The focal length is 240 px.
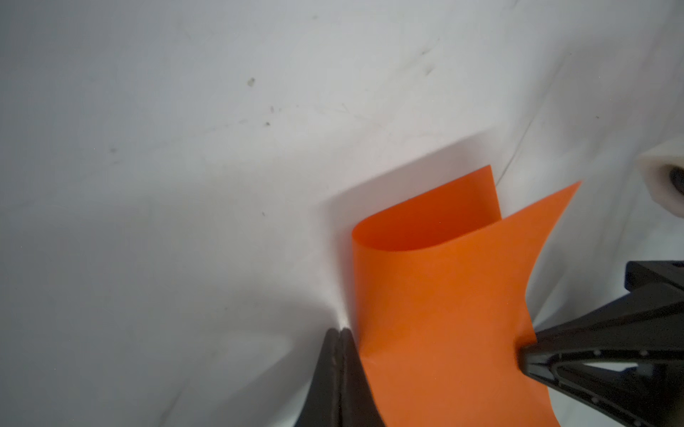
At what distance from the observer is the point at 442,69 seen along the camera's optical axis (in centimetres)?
11.1

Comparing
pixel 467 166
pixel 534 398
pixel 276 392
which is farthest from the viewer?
pixel 534 398

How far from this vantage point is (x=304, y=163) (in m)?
0.089

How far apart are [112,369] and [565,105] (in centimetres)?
24.4

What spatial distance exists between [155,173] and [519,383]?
202mm

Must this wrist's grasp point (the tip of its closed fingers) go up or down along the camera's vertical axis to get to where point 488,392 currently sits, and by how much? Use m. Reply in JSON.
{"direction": "down", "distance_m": 0.042}

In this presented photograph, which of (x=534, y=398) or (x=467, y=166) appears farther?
(x=534, y=398)

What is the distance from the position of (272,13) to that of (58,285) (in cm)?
10.2

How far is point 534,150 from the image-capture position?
0.137m

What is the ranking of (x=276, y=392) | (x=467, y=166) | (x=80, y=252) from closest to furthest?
(x=80, y=252) < (x=276, y=392) < (x=467, y=166)

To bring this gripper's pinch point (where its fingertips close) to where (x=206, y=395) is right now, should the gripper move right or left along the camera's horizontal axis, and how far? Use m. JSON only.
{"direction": "left", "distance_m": 0.044}

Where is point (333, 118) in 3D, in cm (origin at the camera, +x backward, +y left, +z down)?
(-9.2, 0.2, -3.2)

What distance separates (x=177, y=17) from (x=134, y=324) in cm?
9.0

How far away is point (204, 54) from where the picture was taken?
77 millimetres

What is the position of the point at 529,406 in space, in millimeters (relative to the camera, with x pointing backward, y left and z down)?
(-141, -113, 110)

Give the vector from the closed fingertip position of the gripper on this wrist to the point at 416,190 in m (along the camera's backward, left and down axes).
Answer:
(-0.013, -0.036, -0.058)

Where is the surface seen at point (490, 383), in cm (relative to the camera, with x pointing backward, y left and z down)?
(-12.9, -8.2, 8.9)

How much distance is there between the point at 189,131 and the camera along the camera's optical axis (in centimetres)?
7.6

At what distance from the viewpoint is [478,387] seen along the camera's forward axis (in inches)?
4.94

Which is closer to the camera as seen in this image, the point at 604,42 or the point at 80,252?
the point at 80,252

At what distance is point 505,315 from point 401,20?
0.478ft

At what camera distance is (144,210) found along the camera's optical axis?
73 mm

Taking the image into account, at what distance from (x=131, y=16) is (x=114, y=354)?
9.4 centimetres

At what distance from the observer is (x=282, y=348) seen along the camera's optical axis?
0.298ft

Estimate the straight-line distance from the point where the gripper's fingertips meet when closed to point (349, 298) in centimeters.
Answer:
1.7

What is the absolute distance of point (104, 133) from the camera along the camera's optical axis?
69 millimetres
